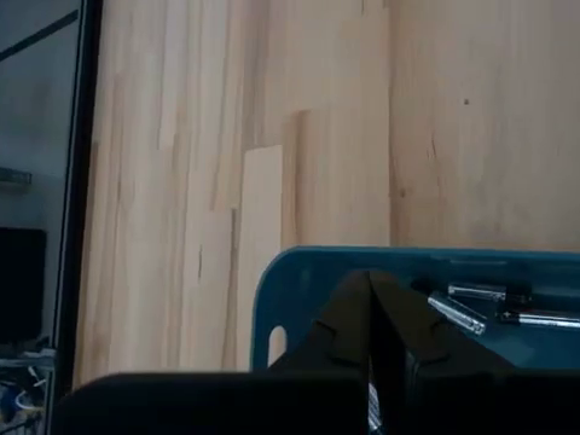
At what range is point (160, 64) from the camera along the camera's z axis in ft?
1.426

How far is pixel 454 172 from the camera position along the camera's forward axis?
0.790 ft

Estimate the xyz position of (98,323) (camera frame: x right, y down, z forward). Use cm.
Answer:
(-21.1, 11.7, 45.0)

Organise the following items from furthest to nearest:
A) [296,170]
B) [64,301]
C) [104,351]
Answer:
[64,301], [104,351], [296,170]

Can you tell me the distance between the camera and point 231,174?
0.355 m

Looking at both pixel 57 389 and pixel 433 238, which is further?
pixel 57 389

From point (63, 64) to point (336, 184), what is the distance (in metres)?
2.620

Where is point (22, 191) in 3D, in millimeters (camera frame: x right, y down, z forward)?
(-1621, -157, 2510)

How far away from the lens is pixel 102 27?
0.514m

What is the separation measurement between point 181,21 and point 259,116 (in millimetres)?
166

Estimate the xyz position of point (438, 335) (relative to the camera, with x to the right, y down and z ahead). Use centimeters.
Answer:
(2.6, 2.1, 6.6)

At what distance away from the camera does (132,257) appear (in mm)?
427

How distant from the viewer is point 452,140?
0.800 feet

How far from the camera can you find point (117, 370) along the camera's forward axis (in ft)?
1.383

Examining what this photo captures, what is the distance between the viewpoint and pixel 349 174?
0.935 ft

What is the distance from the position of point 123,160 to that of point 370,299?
1.411 feet

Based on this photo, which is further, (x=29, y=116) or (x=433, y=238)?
(x=29, y=116)

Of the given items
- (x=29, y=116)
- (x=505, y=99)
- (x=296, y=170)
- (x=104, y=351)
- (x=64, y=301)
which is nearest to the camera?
(x=505, y=99)

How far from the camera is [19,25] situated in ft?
9.121

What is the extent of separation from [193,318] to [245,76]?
224 mm

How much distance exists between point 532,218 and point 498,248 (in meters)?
0.025

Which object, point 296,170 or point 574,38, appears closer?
point 574,38

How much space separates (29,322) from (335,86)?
2433mm
